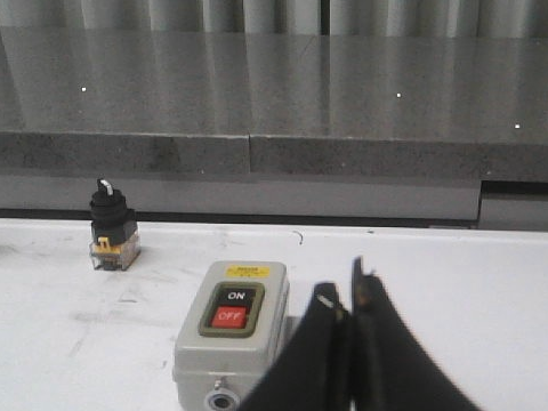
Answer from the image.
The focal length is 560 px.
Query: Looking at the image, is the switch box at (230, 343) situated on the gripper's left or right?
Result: left
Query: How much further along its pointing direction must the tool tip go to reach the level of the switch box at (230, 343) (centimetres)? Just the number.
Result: 17.1
